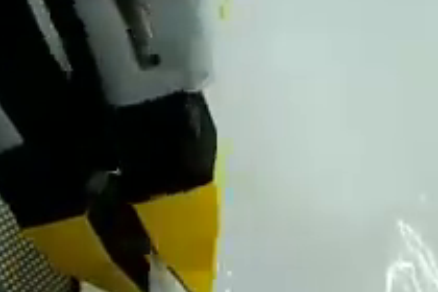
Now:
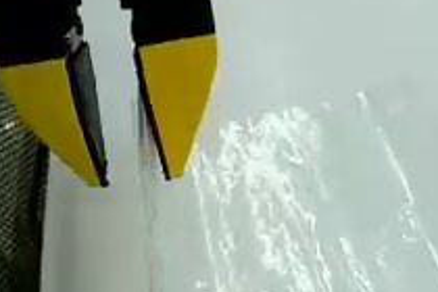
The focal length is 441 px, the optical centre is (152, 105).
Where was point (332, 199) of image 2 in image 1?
[382, 244]
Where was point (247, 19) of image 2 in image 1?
[266, 78]
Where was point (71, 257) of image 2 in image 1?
out of view
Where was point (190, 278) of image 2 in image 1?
out of view
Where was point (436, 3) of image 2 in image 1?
out of view
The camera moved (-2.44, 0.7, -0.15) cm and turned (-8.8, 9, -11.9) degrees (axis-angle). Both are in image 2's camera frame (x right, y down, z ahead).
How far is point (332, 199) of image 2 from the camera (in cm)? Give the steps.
Match in image 1: (382, 244)
Lens distortion: too large to triangulate
Depth by eye ≈ 20.1 cm
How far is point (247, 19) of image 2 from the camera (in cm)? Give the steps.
Match in image 1: (266, 78)
Lens distortion: small
Without the rotation = (266, 78) rotated by (8.8, -9, 11.9) degrees = (206, 28)
Shift in x = 206 - 247 = -41 px
Pixels from centre = 206 - 152 = 54 px
Depth = (focal length · move right - pixels from centre · move ahead) / shift = (441 · (-2.44) - 54 · (-0.15)) / (-41) = (-1076.04 - (-8.1)) / (-41) = -1067.94 / (-41) = 26.0 cm
